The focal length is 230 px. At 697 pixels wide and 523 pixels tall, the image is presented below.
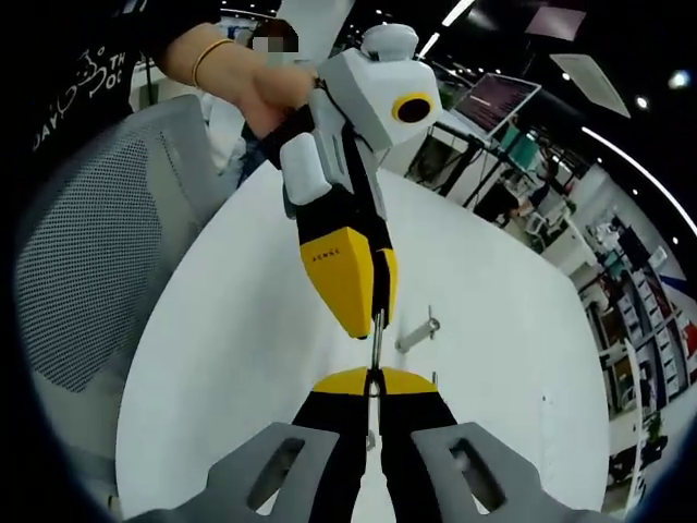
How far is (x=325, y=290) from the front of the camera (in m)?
0.10

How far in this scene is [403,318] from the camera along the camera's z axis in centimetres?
27.6

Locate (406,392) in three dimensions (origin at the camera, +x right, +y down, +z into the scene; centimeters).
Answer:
(1.7, 5.0, 8.1)

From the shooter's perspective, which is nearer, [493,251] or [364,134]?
[364,134]

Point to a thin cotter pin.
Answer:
(376, 347)

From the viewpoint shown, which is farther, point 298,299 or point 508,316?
point 508,316

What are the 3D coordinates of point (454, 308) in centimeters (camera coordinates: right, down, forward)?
(13.5, 6.3, 31.9)

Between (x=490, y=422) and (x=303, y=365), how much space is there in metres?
0.25

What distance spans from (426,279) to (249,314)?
245 mm

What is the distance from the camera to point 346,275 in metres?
0.10

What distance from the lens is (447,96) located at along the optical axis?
2313mm

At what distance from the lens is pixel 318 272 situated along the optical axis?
105 millimetres

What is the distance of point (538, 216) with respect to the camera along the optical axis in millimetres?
1829

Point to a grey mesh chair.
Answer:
(87, 272)

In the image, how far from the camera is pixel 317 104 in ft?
0.32

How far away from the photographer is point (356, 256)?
3.84 inches

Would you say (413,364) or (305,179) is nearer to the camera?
(305,179)

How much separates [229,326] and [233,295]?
0.112 feet

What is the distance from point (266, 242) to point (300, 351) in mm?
140
